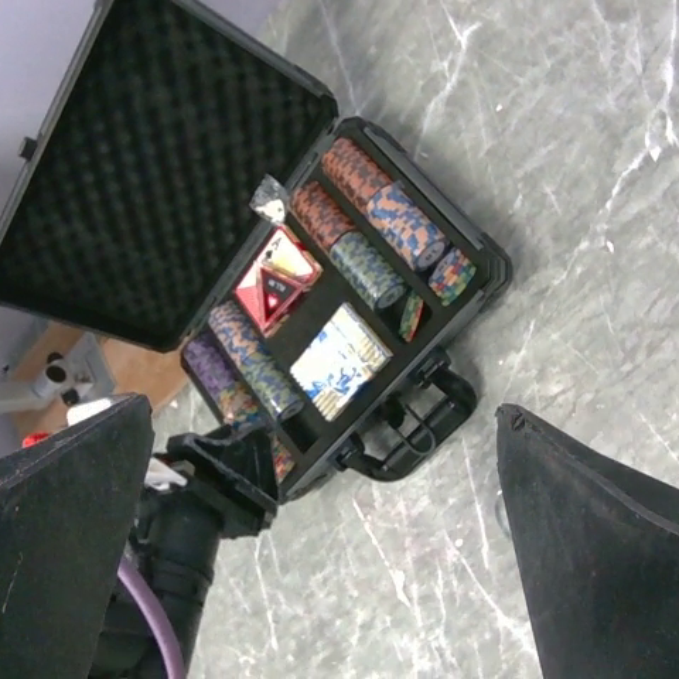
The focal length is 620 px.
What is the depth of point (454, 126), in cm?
54.9
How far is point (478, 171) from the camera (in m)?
0.538
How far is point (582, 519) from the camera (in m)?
0.094
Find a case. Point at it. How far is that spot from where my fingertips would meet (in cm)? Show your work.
Where the fingertips would meet: at (318, 414), depth ≈ 14.9 cm
Case: at (187, 116), depth ≈ 53.9 cm
Forward = object depth - fingertip depth = 53.9 - 14.9 = 39.0 cm
Right of the fingertips ≈ -13.1 cm
Down from the fingertips ≈ -21.2 cm
Distance = sqrt(forward^2 + right^2 + down^2) = sqrt(39.0^2 + (-13.1)^2 + (-21.2)^2) = 46.3 cm
